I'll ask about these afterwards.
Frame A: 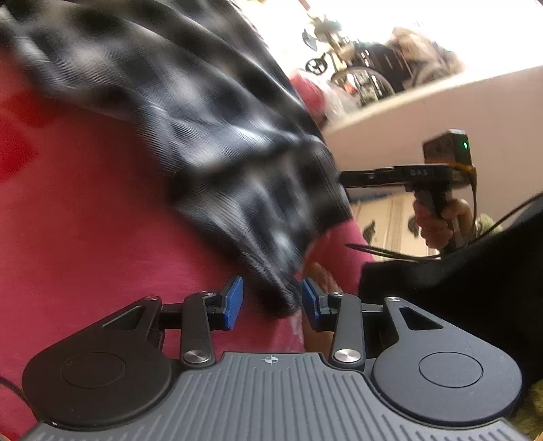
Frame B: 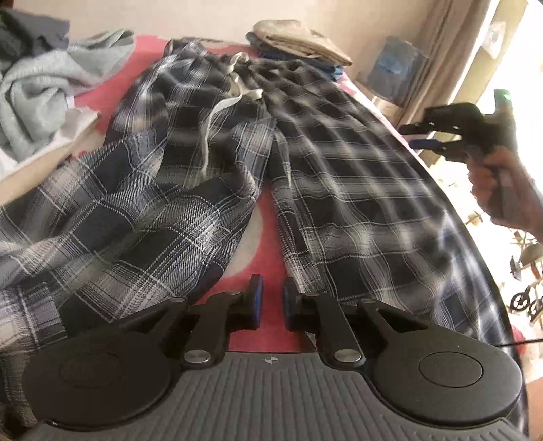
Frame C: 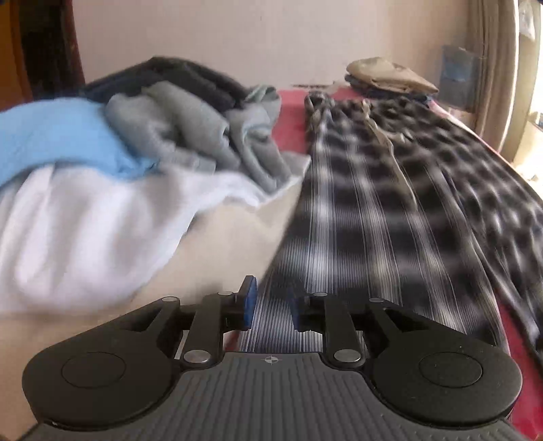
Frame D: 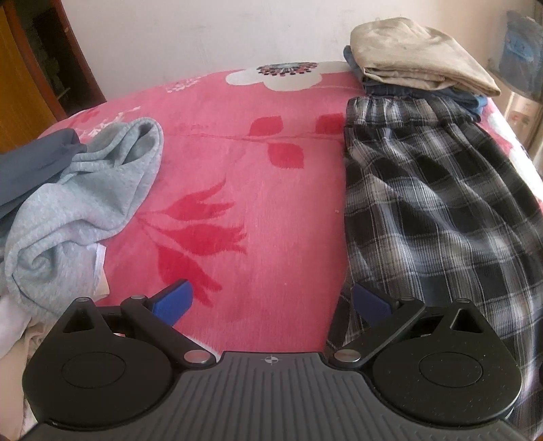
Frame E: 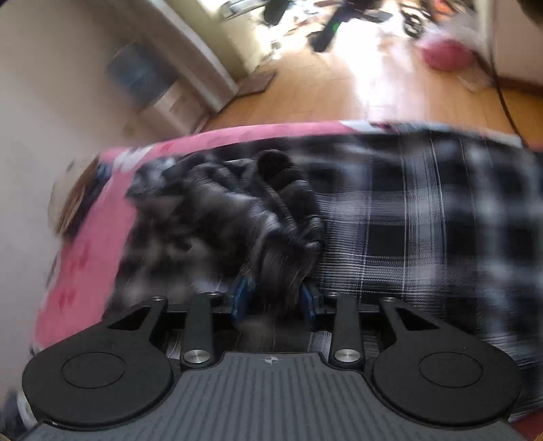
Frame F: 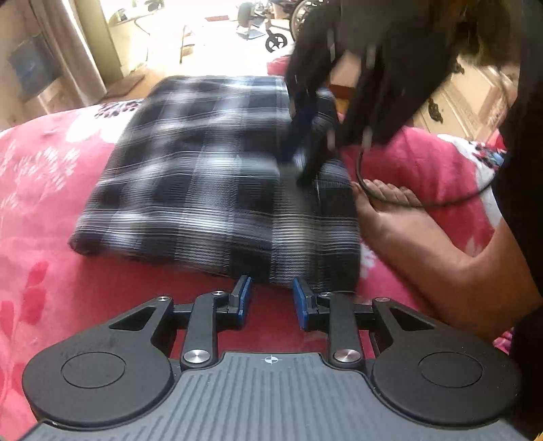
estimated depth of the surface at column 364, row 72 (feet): 0.4
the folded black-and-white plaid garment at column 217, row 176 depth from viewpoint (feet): 0.6
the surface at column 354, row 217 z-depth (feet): 0.5
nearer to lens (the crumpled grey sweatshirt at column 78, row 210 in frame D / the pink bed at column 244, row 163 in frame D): crumpled grey sweatshirt
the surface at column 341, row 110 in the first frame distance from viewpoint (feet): 4.2
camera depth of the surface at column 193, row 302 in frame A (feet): 0.3
